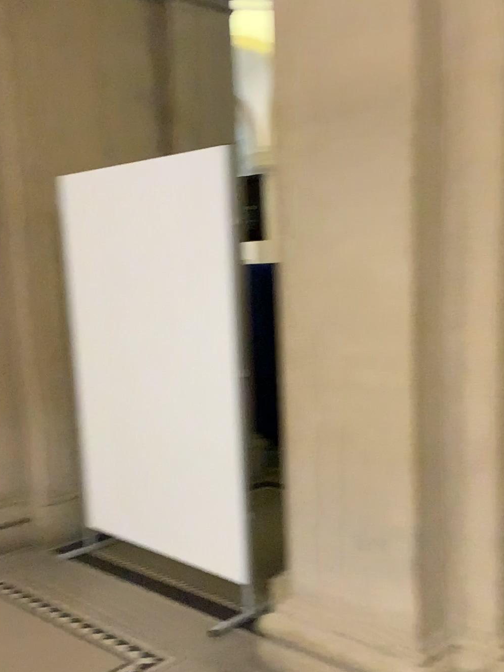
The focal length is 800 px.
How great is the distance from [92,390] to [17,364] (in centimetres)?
53

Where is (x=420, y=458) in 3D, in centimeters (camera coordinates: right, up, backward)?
(53, -39, -251)

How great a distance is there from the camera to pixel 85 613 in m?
3.42

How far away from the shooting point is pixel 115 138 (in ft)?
15.3

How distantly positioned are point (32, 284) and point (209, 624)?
202 cm

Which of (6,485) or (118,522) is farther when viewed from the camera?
(6,485)

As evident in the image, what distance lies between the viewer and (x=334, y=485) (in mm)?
2629

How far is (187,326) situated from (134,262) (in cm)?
45

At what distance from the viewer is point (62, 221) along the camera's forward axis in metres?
4.04

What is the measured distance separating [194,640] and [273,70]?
214 cm

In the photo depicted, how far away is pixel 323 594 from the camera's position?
271 centimetres

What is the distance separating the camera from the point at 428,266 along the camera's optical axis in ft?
8.14

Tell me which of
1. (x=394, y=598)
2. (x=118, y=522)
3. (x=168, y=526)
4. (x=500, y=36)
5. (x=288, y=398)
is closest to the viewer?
(x=500, y=36)

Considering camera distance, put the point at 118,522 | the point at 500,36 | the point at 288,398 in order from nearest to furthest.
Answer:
the point at 500,36, the point at 288,398, the point at 118,522

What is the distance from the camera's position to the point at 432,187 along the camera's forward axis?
247 cm

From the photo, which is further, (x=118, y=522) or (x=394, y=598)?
(x=118, y=522)

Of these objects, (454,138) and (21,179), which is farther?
(21,179)

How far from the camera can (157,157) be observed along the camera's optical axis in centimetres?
467

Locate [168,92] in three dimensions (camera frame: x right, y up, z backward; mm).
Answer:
(-499, 1445, -4899)

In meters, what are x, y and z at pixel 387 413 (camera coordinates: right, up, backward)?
(0.42, -0.24, -2.45)

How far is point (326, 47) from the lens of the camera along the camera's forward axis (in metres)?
2.49

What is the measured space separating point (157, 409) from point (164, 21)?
8.29 feet

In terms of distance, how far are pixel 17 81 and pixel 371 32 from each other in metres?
2.39
